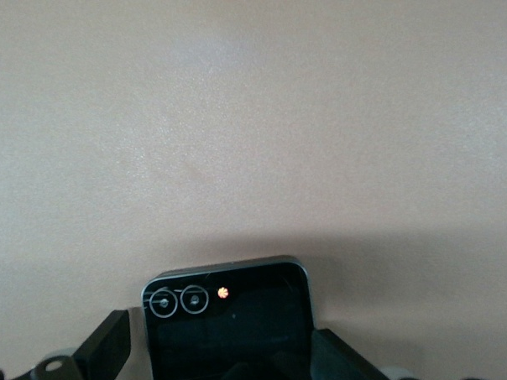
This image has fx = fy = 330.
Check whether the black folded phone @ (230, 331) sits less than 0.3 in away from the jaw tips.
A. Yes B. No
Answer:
B
